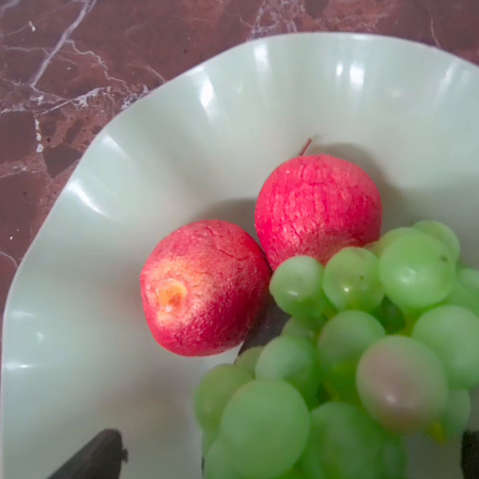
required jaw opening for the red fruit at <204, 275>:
5.3 centimeters
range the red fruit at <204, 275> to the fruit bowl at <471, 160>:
11.2 centimeters
